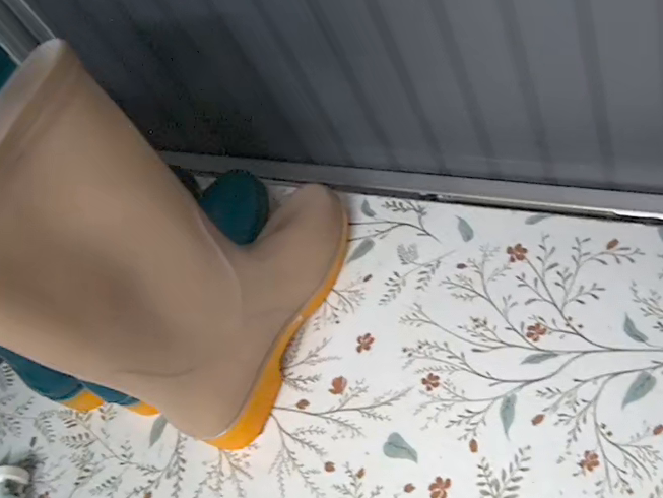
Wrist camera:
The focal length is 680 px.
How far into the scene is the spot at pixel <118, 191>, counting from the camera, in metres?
0.48 metres.
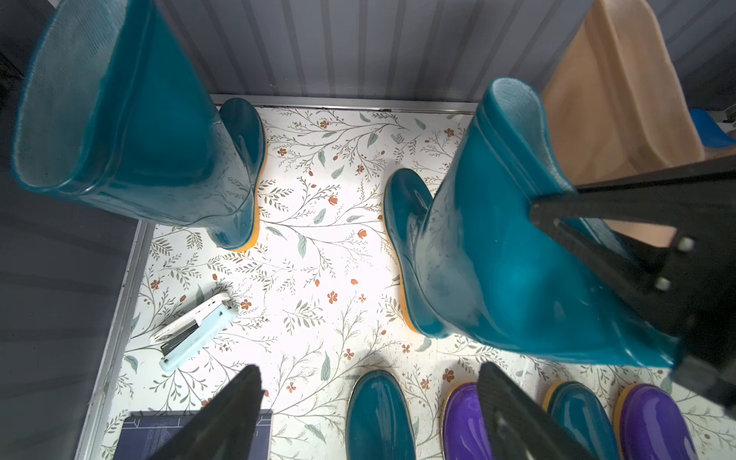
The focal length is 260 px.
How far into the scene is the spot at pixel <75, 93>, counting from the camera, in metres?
0.15 metres.
